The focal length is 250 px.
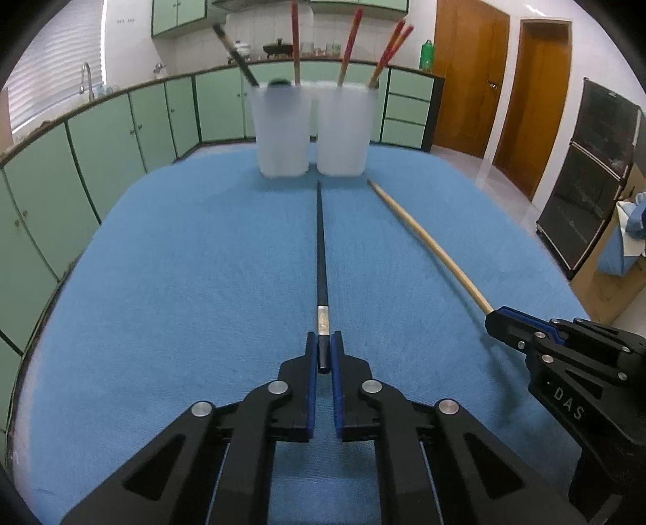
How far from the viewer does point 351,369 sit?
0.289 feet

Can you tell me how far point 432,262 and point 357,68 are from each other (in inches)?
77.93

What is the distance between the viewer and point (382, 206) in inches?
10.11

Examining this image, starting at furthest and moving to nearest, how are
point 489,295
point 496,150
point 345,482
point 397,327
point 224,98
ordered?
point 496,150
point 224,98
point 489,295
point 397,327
point 345,482

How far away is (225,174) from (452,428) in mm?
353

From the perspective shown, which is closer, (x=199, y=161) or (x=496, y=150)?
(x=199, y=161)

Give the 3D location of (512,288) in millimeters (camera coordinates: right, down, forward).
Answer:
(179, 13, 184)

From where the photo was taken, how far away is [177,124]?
4.749 feet

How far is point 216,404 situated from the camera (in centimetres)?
11.5

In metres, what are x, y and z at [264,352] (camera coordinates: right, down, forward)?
(-0.035, 0.046, 0.140)

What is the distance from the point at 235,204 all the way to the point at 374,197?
6.11 inches

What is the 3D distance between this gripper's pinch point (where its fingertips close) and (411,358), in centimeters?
5.8

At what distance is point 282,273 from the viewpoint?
0.183 meters

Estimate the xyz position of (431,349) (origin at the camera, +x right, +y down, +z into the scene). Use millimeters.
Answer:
(70, 49, 145)

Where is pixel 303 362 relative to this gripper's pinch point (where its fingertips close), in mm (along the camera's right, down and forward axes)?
(-8, 0, -36)

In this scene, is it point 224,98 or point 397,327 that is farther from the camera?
point 224,98

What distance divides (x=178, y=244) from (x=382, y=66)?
28.1 centimetres

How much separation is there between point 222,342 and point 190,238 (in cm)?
12.0

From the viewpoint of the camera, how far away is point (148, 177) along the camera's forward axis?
319 mm

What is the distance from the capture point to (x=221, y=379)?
0.412 feet

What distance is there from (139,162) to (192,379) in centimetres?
168.3

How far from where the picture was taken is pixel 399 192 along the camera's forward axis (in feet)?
0.930

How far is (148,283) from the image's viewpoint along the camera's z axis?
0.169 metres

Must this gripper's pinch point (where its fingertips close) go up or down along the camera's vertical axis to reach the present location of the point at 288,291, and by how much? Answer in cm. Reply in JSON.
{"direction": "up", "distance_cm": 2.3}

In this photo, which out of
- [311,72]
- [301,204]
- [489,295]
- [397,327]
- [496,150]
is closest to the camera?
[397,327]

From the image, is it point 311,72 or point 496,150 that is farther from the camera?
point 496,150

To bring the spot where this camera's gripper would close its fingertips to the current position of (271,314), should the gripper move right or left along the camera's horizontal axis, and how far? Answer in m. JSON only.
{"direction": "left", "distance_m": 0.034}
